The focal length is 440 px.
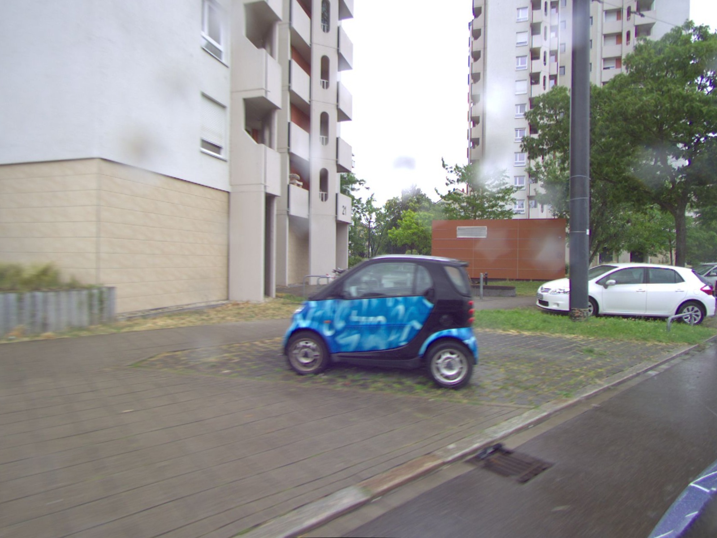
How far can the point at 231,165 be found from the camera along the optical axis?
42.4 feet

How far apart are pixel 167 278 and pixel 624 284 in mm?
11568

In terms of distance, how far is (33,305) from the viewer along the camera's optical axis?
7528 mm

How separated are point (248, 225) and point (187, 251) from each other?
211 centimetres

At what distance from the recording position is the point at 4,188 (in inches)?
371

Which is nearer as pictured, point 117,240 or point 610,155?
point 117,240

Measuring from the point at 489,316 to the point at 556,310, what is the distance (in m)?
3.69

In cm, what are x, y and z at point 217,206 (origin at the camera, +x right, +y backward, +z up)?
(-400, -1250, 169)

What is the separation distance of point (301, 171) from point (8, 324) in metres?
16.1

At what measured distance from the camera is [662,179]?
19.0m

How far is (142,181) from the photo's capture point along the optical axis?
975 cm

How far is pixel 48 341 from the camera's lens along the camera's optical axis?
22.7 ft

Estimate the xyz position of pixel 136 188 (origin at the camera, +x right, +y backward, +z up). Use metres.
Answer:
(-4.87, -9.59, 1.69)

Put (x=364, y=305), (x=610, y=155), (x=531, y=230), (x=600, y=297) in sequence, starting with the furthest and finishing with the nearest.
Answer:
(x=531, y=230) → (x=610, y=155) → (x=600, y=297) → (x=364, y=305)

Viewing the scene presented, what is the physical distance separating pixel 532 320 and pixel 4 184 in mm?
11995

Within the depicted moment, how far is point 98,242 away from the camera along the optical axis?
865 cm

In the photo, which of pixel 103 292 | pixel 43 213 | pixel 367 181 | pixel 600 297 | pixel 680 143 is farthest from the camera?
pixel 367 181

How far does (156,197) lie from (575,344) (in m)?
9.28

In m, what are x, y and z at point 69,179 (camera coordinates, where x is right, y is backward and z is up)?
(-5.89, -8.90, 1.77)

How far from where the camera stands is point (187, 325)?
8.63 metres

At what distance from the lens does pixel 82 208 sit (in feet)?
28.9

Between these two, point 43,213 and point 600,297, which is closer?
point 43,213

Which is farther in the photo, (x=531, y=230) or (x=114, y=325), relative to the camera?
(x=531, y=230)
